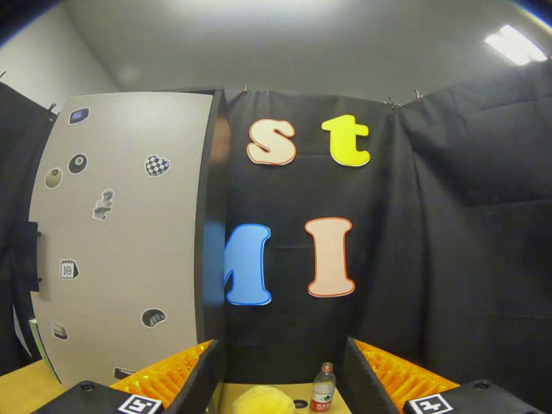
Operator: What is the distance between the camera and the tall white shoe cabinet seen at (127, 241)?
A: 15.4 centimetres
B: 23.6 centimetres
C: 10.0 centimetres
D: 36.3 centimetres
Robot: D
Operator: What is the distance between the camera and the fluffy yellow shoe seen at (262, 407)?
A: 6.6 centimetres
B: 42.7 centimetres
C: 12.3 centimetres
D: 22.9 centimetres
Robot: B
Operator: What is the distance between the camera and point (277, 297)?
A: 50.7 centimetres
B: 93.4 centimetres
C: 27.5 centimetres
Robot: B
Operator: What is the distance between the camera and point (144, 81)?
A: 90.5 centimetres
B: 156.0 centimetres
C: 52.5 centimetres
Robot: B
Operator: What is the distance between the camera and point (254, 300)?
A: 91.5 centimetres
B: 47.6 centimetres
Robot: A
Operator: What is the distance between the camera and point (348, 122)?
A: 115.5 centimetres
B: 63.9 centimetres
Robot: A
